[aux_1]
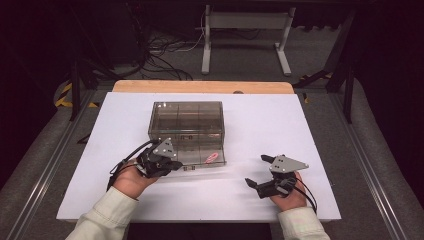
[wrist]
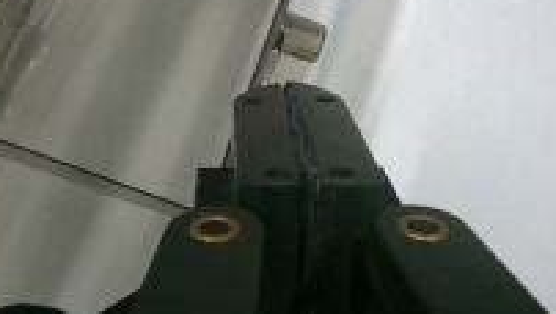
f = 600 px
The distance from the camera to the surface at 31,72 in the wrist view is 7.2 in.
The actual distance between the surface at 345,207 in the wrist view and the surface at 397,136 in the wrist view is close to 3.9 in.
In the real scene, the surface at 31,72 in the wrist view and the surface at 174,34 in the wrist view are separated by 1.9 in, point to point.
